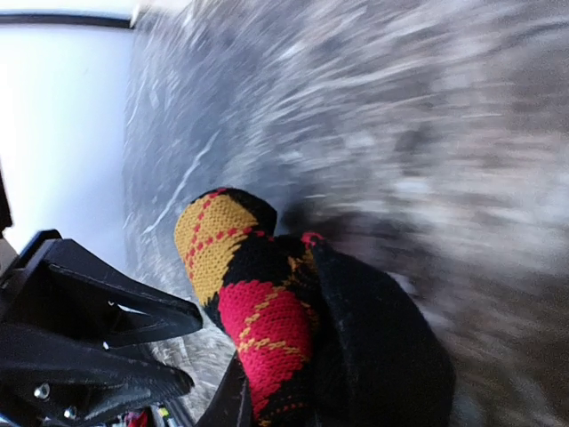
Query: Estimate depth: the argyle sock near <253, 325>.
Result: 7.1 cm
Query: How far do you reckon the argyle sock near <253, 325> is from point <79, 328>?
Result: 12.5 cm
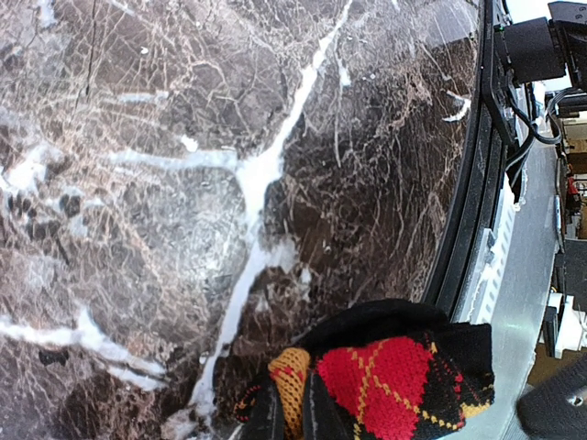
Query: Estimate depth: the marble table near <183, 183>.
Result: 8.2 cm
Query: How far do you reckon the argyle sock near <384, 381> is from point <178, 88>?
Result: 10.3 cm
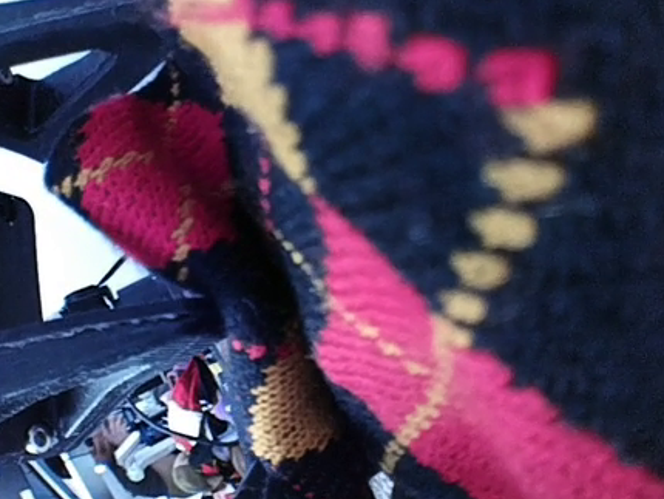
Query: Estimate depth: the sock near <321, 479>.
Result: 7.7 cm
Query: How far do you reckon point <396, 323> is from point <193, 289>?
Result: 3.4 cm
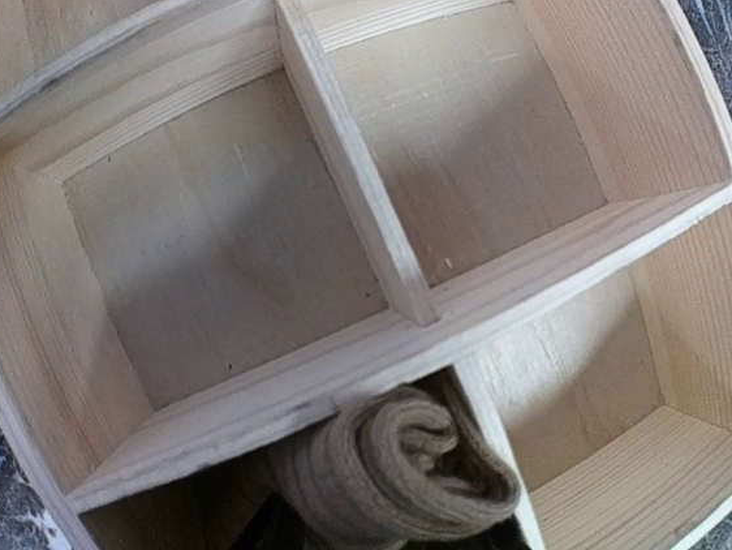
Query: Estimate depth: point <74, 138>.
Result: 8.8 cm
Query: How far do you reckon point <489, 330> is from point <421, 305>?
Result: 1.4 cm
